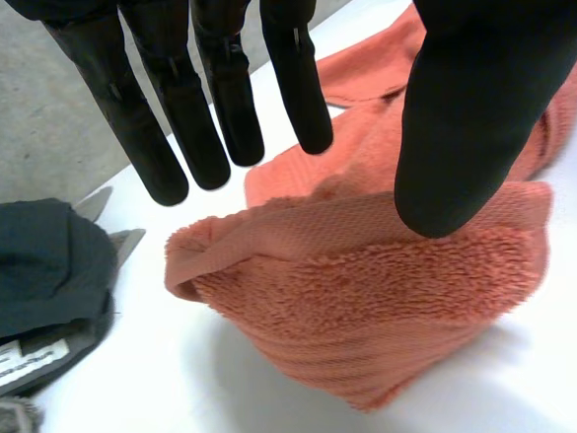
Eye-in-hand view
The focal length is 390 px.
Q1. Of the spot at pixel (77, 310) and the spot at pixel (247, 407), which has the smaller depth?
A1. The spot at pixel (247, 407)

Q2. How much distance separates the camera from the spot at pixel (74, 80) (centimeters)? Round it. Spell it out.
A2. Fifty-nine centimetres

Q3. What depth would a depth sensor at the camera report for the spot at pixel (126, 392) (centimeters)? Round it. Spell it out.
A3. Twenty-three centimetres

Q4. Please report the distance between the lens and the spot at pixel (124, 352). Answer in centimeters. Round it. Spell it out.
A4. Twenty-five centimetres

